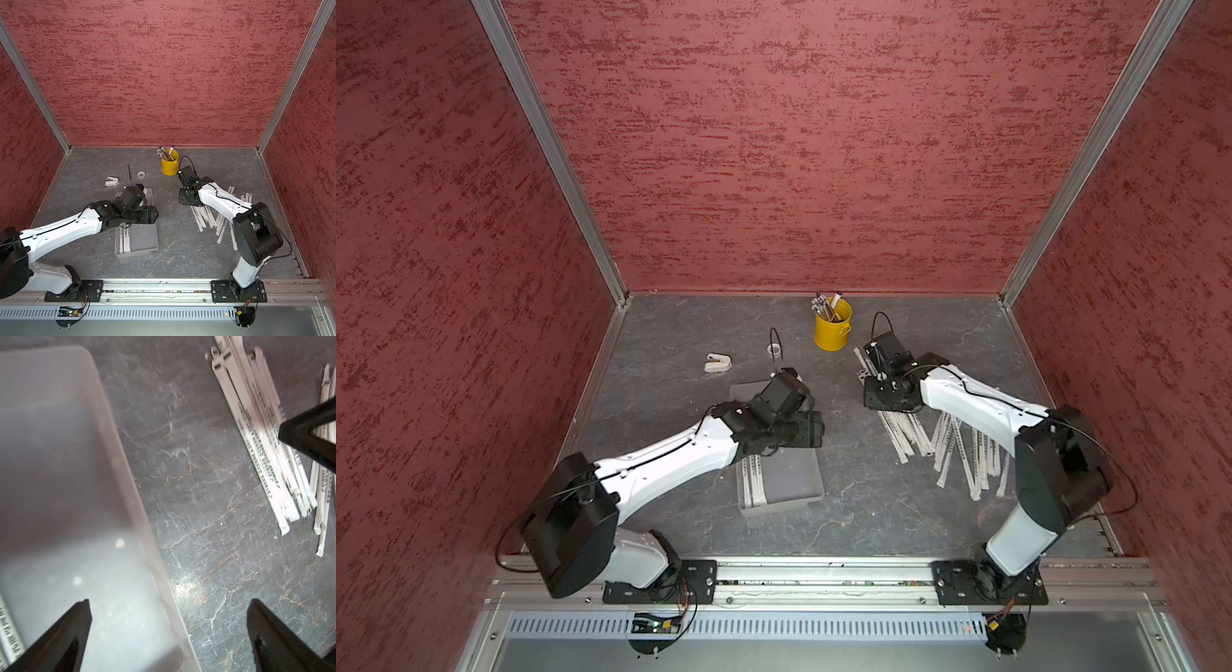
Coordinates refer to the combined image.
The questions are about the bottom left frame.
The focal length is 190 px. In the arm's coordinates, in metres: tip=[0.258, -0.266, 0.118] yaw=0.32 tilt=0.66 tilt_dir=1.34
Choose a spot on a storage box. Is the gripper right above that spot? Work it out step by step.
Storage box: pixel (31, 438)
Spot straight below the gripper: (128, 564)
Gap right in the picture ≈ -0.087 m
Gap up in the picture ≈ 0.110 m
Picture right, in the arm's axes = (cos(yaw), sin(yaw)) = (cos(0.32), sin(0.32)) = (0.949, 0.315)
Picture up, in the arm's axes = (-sin(yaw), cos(yaw)) = (-0.315, 0.949)
Move = gap right × picture right + gap up × picture up = -0.087 × (0.949, 0.315) + 0.110 × (-0.315, 0.949) = (-0.117, 0.077) m
Target = tip + move = (0.258, -0.266) + (-0.117, 0.077) = (0.141, -0.189) m
Distance to move = √((-0.117)² + 0.077²) = 0.140 m
Lined up (within 0.02 m)? 0.140 ≥ 0.02, so no
